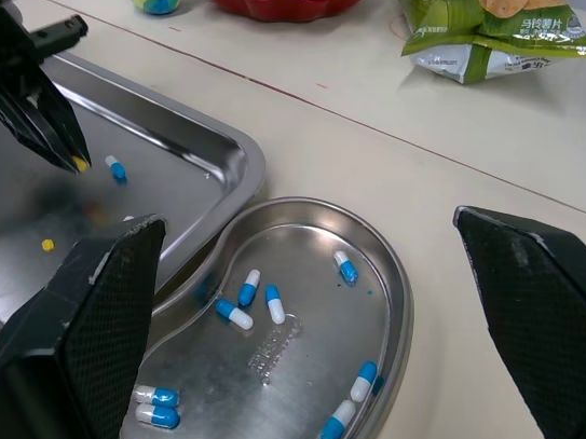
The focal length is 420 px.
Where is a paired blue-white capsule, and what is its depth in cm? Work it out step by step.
Pixel: (348, 271)
Opposite edges: (338, 251), (354, 283)
Size in the image = sqrt((354 - 338)^2 + (283 - 251)^2) = 36 px
Actual size ≈ 2.1 cm
Distance = focal length * actual size / size in the image = 420 * 2.1 / 36 = 24.5 cm
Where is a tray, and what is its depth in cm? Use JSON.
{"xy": [261, 389], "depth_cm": 19.9}
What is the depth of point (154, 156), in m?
0.312
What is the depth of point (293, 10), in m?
0.440
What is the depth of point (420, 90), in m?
0.387
